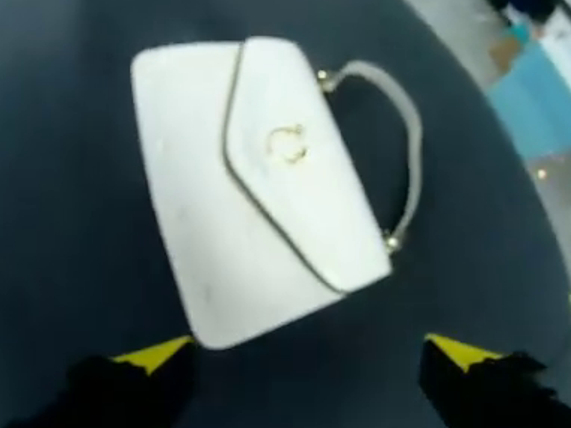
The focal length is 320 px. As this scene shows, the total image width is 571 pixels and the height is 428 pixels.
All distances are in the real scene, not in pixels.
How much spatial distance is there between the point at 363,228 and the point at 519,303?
24.2 centimetres

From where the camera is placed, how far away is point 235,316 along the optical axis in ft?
0.537

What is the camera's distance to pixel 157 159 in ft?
0.575

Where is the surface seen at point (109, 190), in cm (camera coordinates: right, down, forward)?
(-13.7, -1.9, 22.0)

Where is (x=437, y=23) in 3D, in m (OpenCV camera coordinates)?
(0.940, -1.233, 1.596)

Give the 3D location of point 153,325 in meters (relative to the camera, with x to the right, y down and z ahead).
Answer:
(-0.095, 0.078, 0.203)

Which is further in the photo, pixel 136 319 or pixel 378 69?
pixel 378 69

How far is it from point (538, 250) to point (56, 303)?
0.501 metres

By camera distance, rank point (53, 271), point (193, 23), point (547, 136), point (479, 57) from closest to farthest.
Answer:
point (53, 271), point (193, 23), point (547, 136), point (479, 57)

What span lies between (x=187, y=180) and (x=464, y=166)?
0.277m

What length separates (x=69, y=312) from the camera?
7.50 inches

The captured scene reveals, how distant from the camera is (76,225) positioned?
0.681 feet

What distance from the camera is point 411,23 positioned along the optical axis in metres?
0.351

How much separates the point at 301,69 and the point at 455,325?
0.257m

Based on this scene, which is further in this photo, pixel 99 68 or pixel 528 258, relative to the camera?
pixel 528 258

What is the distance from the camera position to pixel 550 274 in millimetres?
296

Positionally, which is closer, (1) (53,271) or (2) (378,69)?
(1) (53,271)

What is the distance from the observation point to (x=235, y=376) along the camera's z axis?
8.10 inches

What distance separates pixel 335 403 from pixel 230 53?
27.4 cm

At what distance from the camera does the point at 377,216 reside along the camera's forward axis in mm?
260

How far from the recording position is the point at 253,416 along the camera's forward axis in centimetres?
19.9

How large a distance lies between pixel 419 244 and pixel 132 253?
0.774 feet

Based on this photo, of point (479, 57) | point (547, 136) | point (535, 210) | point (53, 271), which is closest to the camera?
point (53, 271)
